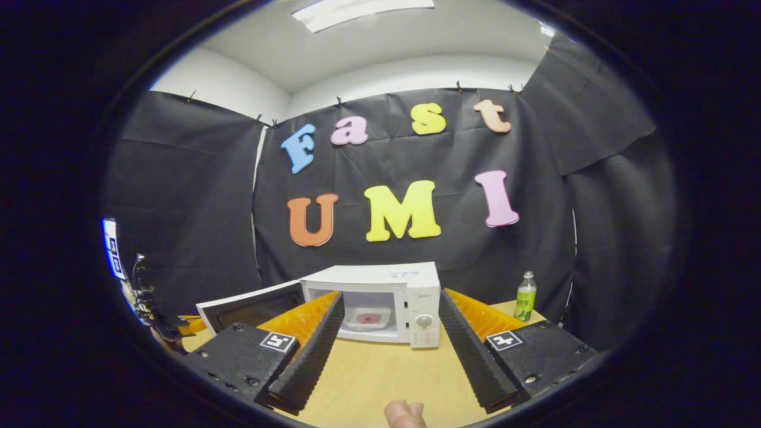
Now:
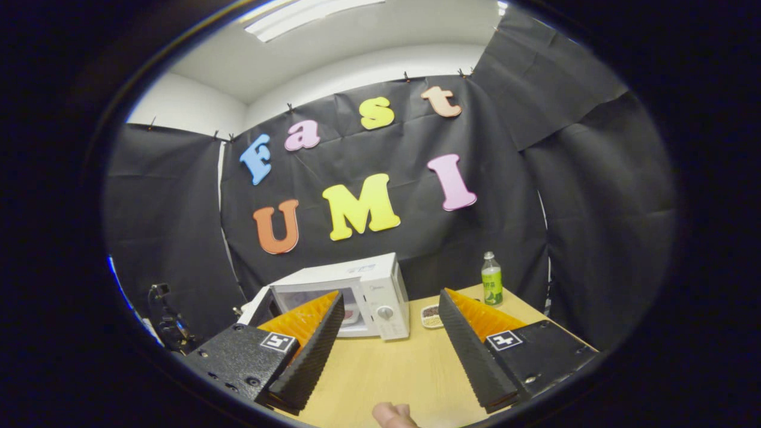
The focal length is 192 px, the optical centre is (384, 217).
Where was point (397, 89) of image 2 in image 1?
[449, 98]
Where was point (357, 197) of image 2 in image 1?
[400, 200]
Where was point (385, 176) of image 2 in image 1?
[430, 184]
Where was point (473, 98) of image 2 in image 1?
[523, 116]
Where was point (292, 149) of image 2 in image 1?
[338, 143]
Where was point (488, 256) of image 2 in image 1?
[527, 275]
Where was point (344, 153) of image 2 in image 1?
[392, 154]
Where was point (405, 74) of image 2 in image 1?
[457, 83]
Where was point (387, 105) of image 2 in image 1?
[439, 113]
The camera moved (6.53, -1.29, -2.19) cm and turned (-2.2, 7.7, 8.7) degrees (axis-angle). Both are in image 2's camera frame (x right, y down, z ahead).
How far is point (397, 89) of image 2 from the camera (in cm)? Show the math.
In image 1: (449, 98)
Lens distortion: too large to triangulate
Estimated depth: about 89.3 cm
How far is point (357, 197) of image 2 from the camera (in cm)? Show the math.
In image 1: (400, 200)
Lens distortion: small
Corrected for the turn = (400, 200) rotated by (2.2, -7.7, -8.7) degrees = (371, 192)
Parallax in x = 371 - 357 = 14 px
Pixels from centre = 371 - 384 = -13 px
Depth = (focal length * move right - pixels from centre * move ahead) / parallax = (192 * 6.53 - (-13) * (-2.19)) / 14 = (1253.76 - 28.47) / 14 = 1225.29 / 14 = 87.5 cm
